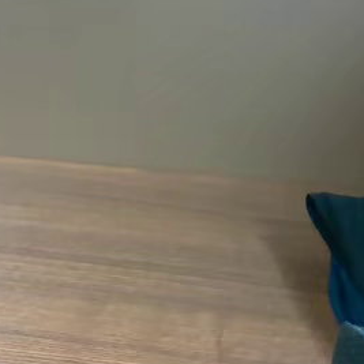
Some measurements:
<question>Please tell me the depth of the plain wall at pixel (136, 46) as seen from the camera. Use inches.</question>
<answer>21.7 in.</answer>
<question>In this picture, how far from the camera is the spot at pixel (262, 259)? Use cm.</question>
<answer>46.5 cm.</answer>
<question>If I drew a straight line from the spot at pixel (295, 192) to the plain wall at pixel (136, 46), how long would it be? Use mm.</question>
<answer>285 mm.</answer>
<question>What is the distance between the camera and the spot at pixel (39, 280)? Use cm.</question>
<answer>38.7 cm.</answer>
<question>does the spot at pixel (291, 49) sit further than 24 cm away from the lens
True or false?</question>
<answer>True.</answer>
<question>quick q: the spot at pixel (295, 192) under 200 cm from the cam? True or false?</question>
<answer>True.</answer>
